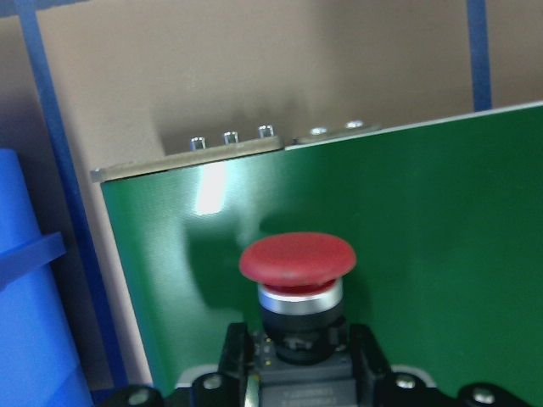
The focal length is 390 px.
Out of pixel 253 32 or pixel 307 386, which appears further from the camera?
pixel 253 32

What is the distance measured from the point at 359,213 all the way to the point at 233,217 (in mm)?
52

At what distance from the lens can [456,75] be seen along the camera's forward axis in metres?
0.215

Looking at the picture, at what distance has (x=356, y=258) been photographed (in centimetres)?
16.6

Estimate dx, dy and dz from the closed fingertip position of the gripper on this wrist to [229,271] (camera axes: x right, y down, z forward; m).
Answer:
(-0.031, -0.029, 0.007)

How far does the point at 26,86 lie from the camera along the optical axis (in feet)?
0.725

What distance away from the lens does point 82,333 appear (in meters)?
0.249

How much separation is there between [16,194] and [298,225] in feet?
0.528

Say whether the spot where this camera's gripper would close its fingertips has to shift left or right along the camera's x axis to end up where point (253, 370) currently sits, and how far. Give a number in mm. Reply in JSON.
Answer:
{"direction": "left", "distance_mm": 19}

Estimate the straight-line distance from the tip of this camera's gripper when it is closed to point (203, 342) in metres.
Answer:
0.046

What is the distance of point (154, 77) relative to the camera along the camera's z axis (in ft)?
0.719

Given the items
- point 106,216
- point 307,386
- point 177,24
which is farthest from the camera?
point 106,216

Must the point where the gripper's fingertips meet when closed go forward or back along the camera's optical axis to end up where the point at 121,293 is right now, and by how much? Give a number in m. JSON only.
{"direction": "forward", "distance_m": 0.083}

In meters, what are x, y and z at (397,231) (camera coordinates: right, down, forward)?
(0.051, 0.011, 0.163)

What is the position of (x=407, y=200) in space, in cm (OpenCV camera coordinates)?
(5.5, -0.2, 16.0)

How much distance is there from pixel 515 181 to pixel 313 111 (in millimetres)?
107

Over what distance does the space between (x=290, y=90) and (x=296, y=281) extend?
12.3 centimetres

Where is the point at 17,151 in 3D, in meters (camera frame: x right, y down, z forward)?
(-0.149, -0.031, 0.228)

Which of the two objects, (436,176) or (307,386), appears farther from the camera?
(436,176)

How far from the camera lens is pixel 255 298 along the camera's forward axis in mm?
169

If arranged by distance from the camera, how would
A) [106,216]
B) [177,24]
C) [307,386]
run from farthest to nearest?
[106,216], [177,24], [307,386]

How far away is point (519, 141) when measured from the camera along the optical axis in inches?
6.09

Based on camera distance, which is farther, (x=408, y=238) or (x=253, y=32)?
(x=253, y=32)

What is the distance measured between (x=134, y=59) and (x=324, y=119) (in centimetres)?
11.1

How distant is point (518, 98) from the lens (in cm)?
21.7

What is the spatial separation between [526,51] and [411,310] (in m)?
0.157

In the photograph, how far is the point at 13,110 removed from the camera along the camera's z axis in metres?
0.224
